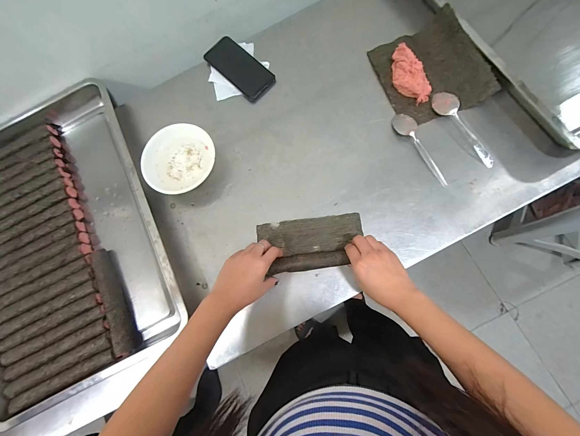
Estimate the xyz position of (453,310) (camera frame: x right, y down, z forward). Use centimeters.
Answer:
(70.8, 39.9, 113.2)

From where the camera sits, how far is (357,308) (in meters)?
1.055

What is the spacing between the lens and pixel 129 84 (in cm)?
59.1

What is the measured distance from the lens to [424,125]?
49.3 cm

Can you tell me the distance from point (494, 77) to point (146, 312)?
0.782 m

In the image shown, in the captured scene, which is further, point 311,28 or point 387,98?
point 311,28

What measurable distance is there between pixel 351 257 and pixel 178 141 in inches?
16.23

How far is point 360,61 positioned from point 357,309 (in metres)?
0.855

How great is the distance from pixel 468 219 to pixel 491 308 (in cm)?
93.6

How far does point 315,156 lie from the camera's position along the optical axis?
0.525 m

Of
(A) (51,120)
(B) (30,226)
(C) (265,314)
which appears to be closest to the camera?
(C) (265,314)

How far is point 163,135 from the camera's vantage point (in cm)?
52.0

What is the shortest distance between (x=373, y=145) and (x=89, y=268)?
0.598 metres

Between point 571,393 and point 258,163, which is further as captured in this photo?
point 571,393

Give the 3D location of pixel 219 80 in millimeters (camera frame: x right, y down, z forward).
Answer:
(-157, -306, 584)

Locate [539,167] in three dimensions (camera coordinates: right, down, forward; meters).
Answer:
(0.456, -0.093, 0.478)

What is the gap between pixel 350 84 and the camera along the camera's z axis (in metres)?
0.552

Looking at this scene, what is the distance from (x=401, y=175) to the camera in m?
0.497

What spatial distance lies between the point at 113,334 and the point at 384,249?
0.486m

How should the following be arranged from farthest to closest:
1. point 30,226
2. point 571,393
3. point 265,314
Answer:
point 571,393, point 30,226, point 265,314

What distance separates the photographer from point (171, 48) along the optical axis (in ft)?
1.908

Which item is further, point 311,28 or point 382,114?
point 311,28

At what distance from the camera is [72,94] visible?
57.1 cm
